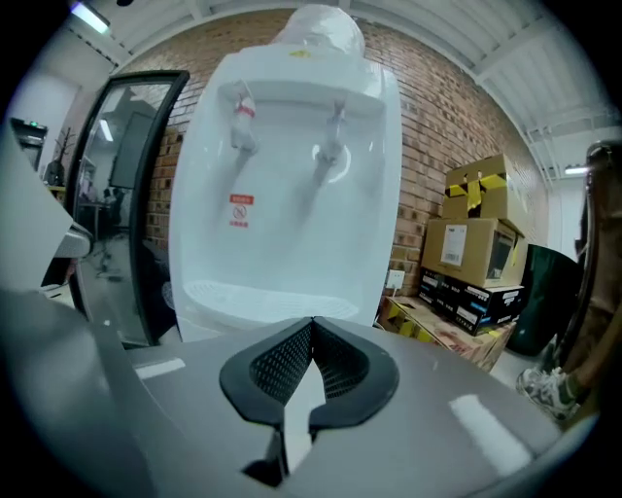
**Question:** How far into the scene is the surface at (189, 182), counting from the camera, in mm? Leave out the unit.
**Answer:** 151

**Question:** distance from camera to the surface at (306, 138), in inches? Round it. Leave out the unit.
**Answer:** 7

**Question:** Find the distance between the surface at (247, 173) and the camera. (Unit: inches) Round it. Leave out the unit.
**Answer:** 7

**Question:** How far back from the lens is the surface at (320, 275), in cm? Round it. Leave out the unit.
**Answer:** 20

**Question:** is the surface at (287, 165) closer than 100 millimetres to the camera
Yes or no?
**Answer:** no

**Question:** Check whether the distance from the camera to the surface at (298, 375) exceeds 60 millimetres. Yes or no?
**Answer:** yes

